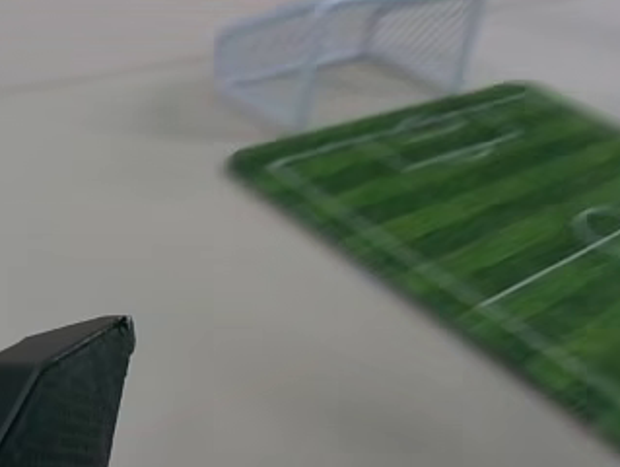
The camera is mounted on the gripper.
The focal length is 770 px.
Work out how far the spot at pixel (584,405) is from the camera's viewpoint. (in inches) 7.6 in
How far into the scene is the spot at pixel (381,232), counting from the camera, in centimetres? 25.6 cm
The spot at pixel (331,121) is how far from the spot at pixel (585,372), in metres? 0.168 m
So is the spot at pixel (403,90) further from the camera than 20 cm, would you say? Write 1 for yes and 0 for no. 1
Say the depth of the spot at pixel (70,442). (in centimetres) 7.7 cm
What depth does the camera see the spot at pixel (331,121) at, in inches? 13.1 in
